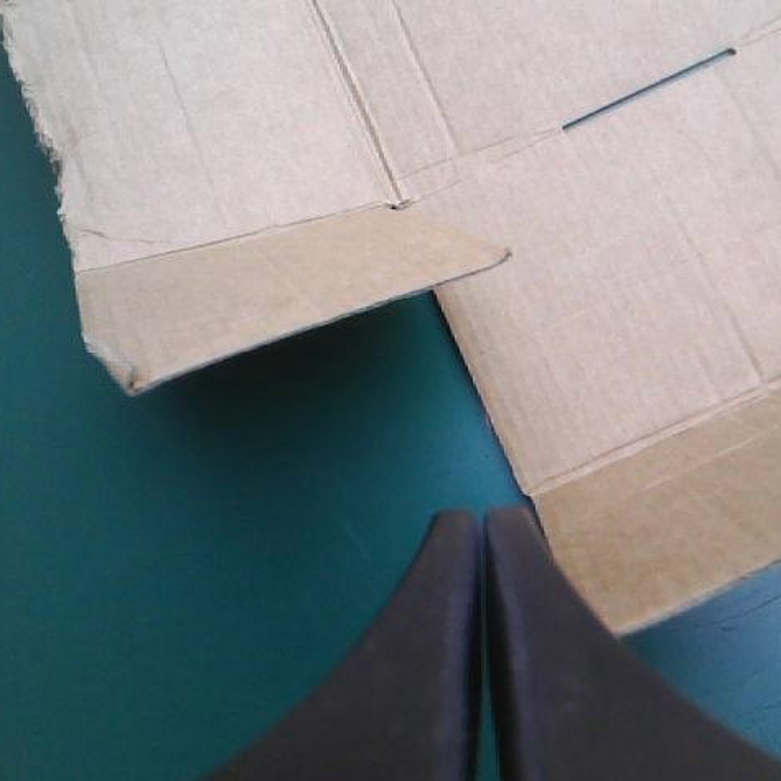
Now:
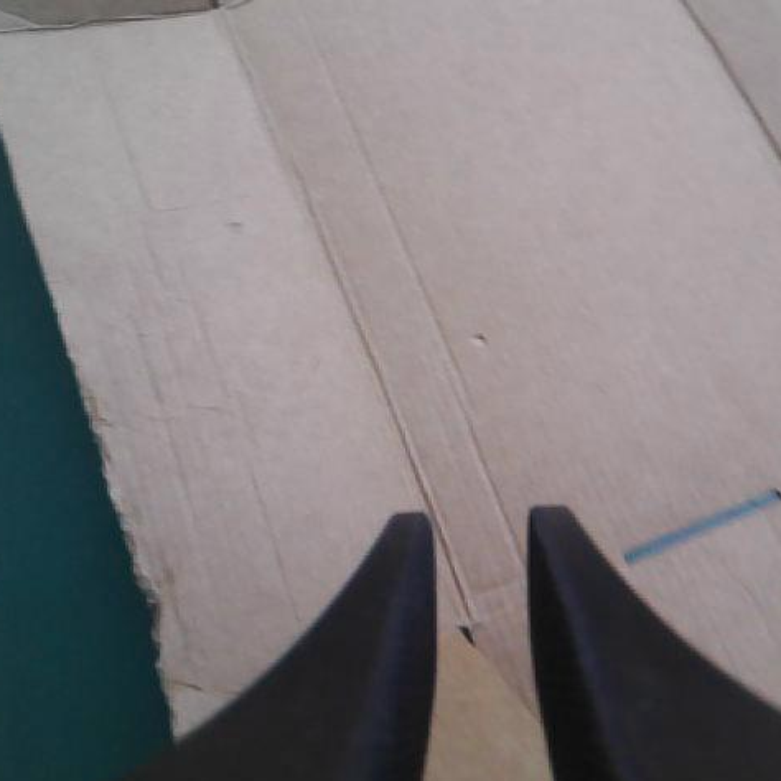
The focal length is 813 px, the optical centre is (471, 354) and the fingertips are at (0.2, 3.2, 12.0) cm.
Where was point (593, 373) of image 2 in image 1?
out of view
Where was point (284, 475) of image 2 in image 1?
[196, 54]
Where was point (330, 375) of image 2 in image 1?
out of view
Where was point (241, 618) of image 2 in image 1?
[149, 176]
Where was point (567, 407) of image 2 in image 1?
out of view
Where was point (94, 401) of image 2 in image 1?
out of view
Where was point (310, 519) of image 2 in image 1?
[225, 95]
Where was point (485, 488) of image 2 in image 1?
[416, 76]
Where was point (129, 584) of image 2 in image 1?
[33, 143]
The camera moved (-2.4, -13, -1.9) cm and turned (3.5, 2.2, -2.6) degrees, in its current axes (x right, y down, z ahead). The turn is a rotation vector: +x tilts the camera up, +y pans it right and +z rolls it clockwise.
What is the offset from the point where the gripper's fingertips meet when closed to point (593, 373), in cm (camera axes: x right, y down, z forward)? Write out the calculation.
Same point in image 1: out of view, so can't triangulate
Estimated depth ~ 30.0 cm
Right of the camera = (x - centre x) * depth / focal length = (593 - 471) * 30.0 / 813 = 4.5 cm
Down from the camera = (y - centre y) * depth / focal length = (373 - 354) * 30.0 / 813 = 0.7 cm
From the fingertips = (right, down, depth) - fingertips = (4.5, 0.7, 30.0) - (0.2, 3.2, 12.0) = (4.3, -2.5, 18.0) cm
Between the fingers? no
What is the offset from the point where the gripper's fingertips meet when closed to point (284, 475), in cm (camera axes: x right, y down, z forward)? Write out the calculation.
Same point in image 1: (196, 54)
Lens distortion: small
With the camera's turn undone = (196, 54) rotated by (-3.5, -2.2, 2.6) degrees = (180, 93)
Parallax in y = 93 - 475 = -382 px
Pixels from centre = 93 - 354 = -261 px
Depth = (focal length * move down - pixels from centre * move ahead) / parallax = (813 * (-13) - (-261) * (-1.9)) / (-382) = (-10569 - 495.9) / (-382) = -11064.9 / (-382) = 29.0 cm
Right of the camera = (x - centre x) * depth / focal length = (284 - 471) * 29.0 / 813 = -6.7 cm
Down from the camera = (y - centre y) * depth / focal length = (475 - 354) * 29.0 / 813 = 4.3 cm
From the fingertips = (right, down, depth) - fingertips = (-6.7, 4.3, 29.0) - (0.2, 3.2, 12.0) = (-6.9, 1.1, 17.0) cm
Between the fingers? no
